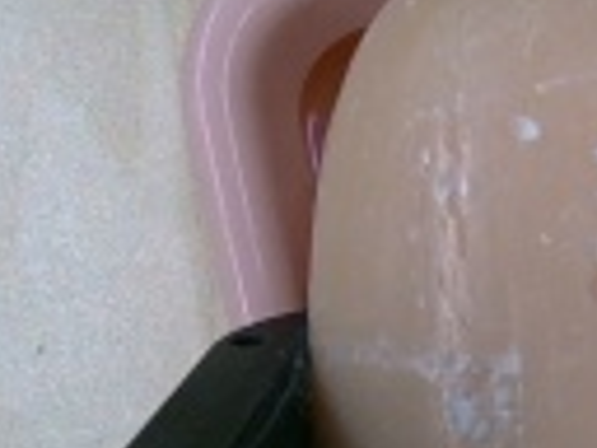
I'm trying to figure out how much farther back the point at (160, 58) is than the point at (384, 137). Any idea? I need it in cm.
7.2 cm
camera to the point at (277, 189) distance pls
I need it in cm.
11.3 cm
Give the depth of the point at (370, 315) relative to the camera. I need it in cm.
7.5 cm
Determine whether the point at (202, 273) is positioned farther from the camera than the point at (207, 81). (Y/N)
Y
